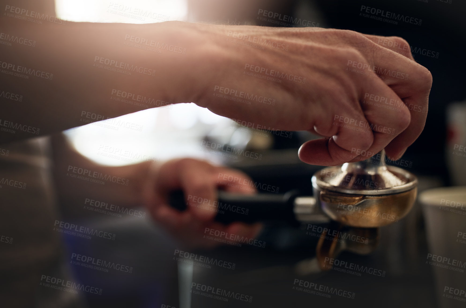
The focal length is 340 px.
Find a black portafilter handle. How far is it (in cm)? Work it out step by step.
Pixel: (243, 207)
Edges: (168, 202), (292, 210)
Span in pixels = √((292 - 168)² + (210 - 202)²) = 124 px
True span ≈ 10.0 cm
Distance from the camera = focal length · true span / span in pixels = 340 · 10.0 / 124 = 27.4 cm
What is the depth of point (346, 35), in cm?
24.0
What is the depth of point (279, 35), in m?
0.247
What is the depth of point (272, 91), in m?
0.233
